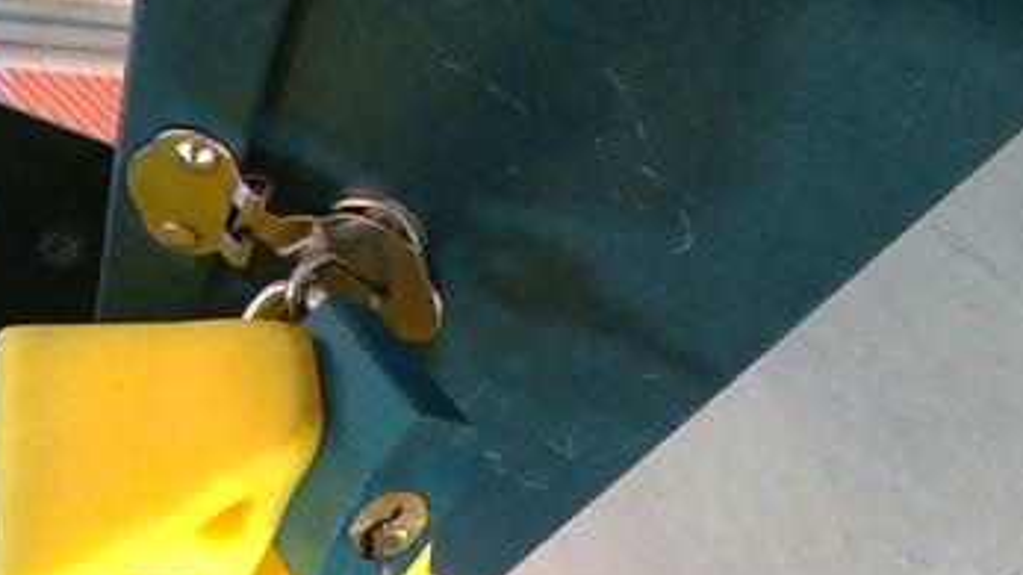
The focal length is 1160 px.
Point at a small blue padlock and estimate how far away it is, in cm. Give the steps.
Pixel: (399, 440)
Edges: (317, 457), (466, 476)
Size in pixels = sqrt((466 - 317)**2 + (476 - 457)**2) = 150 px
Real size ~ 1.5 cm
Distance = focal length * real size / size in pixels = 1160 * 1.5 / 150 = 11.6 cm
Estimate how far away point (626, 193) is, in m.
0.12
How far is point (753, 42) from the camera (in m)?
0.10
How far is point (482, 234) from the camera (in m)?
0.12
